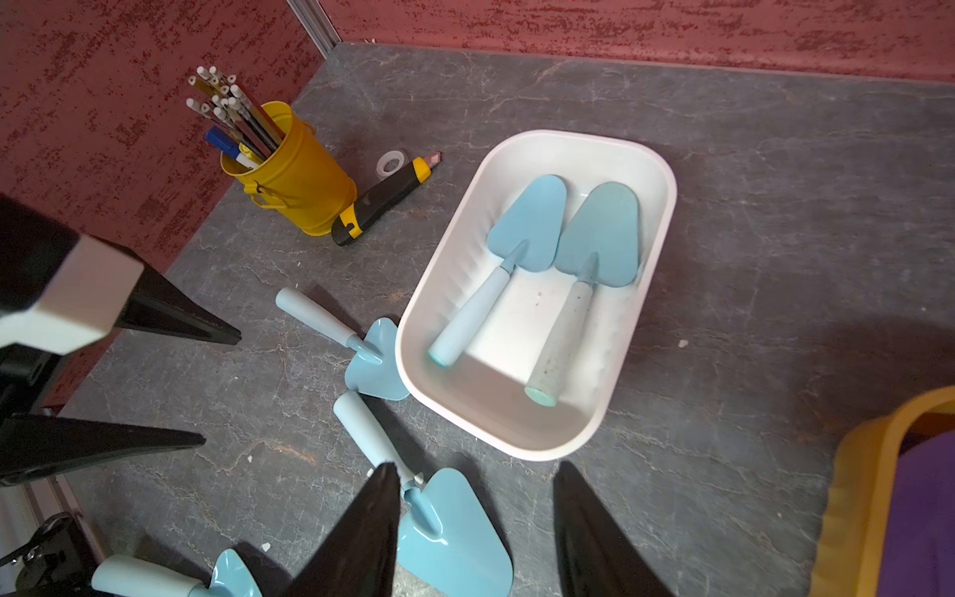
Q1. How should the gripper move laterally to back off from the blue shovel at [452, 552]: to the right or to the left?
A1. right

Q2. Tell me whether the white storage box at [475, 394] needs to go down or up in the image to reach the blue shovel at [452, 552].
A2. down

